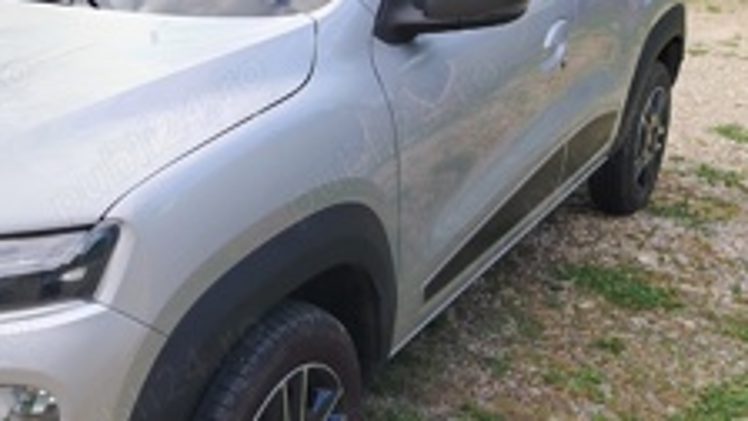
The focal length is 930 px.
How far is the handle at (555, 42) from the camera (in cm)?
241.1
